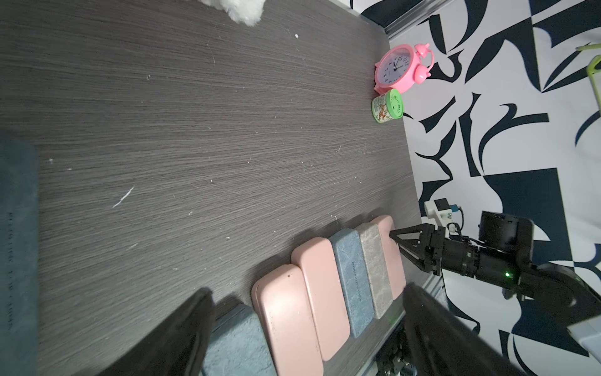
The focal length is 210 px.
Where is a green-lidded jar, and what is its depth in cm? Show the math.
Pixel: (387, 105)
Endpoints: (371, 110), (401, 101)
Size in the image = √((401 − 371)² + (110 − 101)²) = 31 px
Real size ≈ 7.4 cm
Depth = focal length × real size / size in the image = 210 × 7.4 / 31 = 50.1 cm
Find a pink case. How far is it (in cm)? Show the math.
Pixel: (311, 257)
Endpoints: (307, 241), (341, 347)
Size in the image = √((341 − 307)² + (347 − 241)²) = 111 px
Real size ≈ 16.6 cm
Depth = focal length × real size / size in the image = 210 × 16.6 / 111 = 31.4 cm
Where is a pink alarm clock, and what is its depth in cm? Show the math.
Pixel: (401, 69)
Endpoints: (402, 45), (405, 90)
Size in the image = √((405 − 402)² + (90 − 45)²) = 45 px
Real size ≈ 10.9 cm
Depth = focal length × real size / size in the image = 210 × 10.9 / 45 = 50.9 cm
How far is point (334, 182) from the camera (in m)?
0.41
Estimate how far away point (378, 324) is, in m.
0.45
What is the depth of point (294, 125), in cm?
36.1
